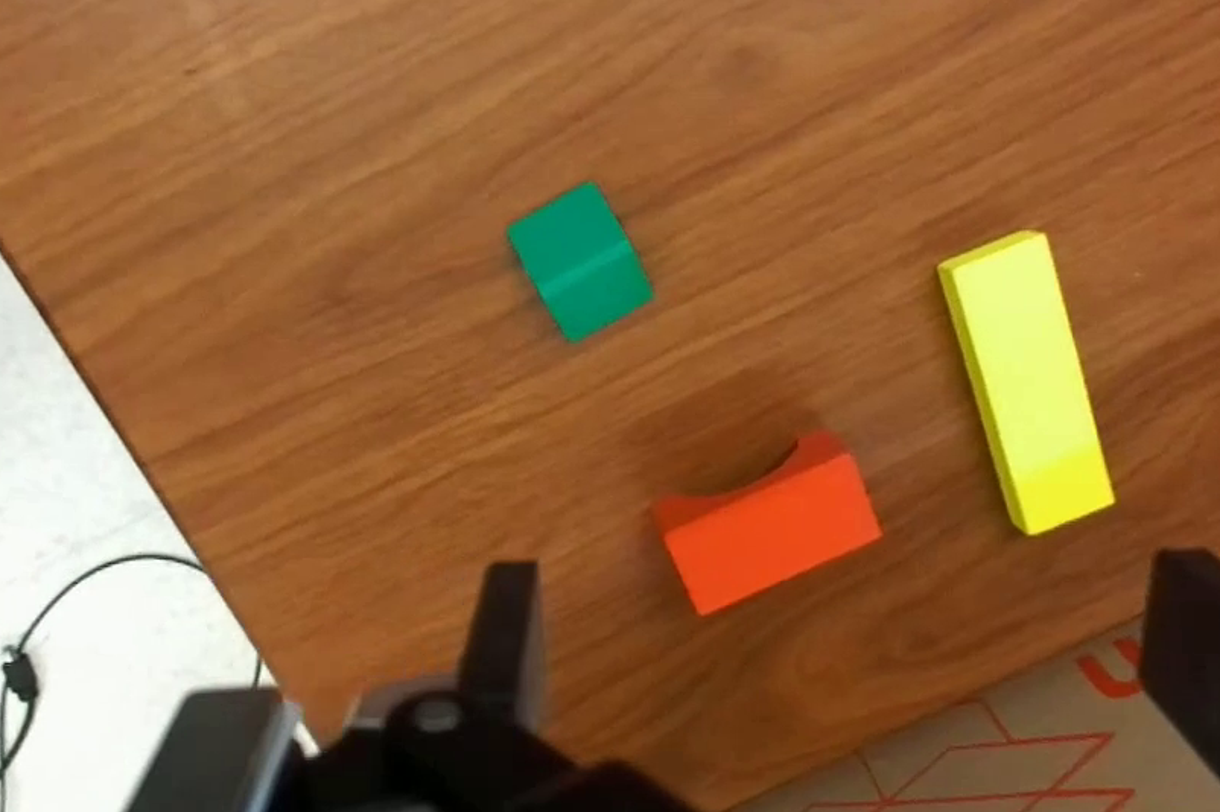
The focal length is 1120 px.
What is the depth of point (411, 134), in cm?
31.6
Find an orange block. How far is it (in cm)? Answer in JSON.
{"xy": [750, 537], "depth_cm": 33.2}
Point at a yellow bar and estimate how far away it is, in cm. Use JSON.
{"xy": [1000, 279], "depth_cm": 33.0}
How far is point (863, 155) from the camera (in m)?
0.334
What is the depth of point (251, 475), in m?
0.339
